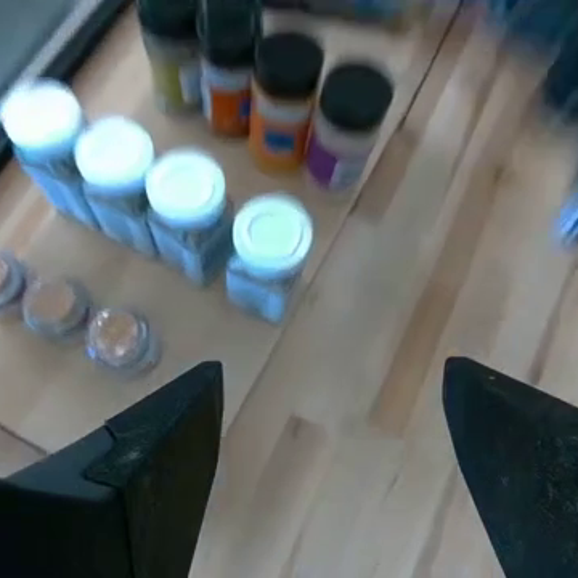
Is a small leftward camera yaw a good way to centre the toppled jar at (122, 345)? yes
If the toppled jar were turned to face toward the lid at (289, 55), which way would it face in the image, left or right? right
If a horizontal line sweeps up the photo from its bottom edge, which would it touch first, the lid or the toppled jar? the toppled jar
